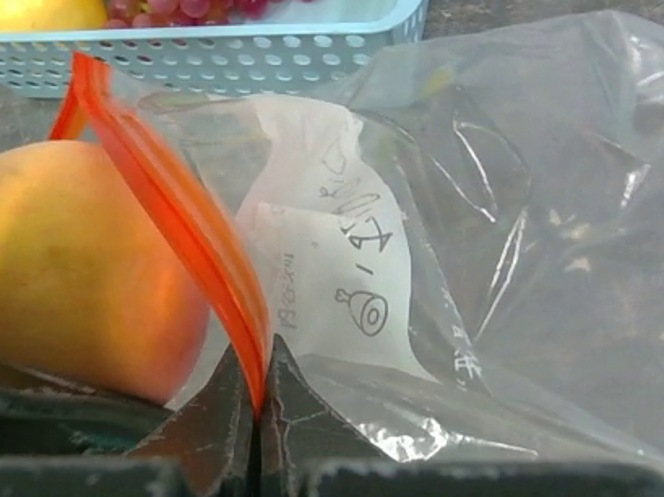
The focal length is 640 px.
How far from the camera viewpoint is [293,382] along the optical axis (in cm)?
11.1

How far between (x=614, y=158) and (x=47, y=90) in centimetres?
33.3

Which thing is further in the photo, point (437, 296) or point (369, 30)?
point (437, 296)

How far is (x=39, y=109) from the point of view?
0.41 meters

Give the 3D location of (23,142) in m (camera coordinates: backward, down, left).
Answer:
(-0.409, -0.072, 0.207)

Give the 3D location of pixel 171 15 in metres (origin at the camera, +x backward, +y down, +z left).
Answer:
(-0.362, -0.135, 0.093)

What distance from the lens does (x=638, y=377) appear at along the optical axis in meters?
0.28

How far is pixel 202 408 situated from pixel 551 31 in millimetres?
311

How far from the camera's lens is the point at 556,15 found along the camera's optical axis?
34.5 centimetres

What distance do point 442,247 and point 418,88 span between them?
0.09 meters

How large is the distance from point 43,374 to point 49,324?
0.01 m

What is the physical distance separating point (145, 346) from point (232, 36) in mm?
187

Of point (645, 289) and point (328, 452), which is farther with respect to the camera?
point (645, 289)

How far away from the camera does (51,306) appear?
0.13 m

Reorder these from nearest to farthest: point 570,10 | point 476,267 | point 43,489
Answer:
point 43,489, point 476,267, point 570,10

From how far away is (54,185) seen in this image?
0.14 metres

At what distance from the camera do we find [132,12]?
0.38 metres

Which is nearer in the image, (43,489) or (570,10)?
(43,489)

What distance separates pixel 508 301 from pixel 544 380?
0.129 ft

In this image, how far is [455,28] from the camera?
1.169 ft

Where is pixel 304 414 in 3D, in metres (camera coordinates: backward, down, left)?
(-0.095, 0.025, 0.004)

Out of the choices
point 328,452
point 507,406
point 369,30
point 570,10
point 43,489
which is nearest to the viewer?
point 43,489

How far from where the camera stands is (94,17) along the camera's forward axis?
1.229ft
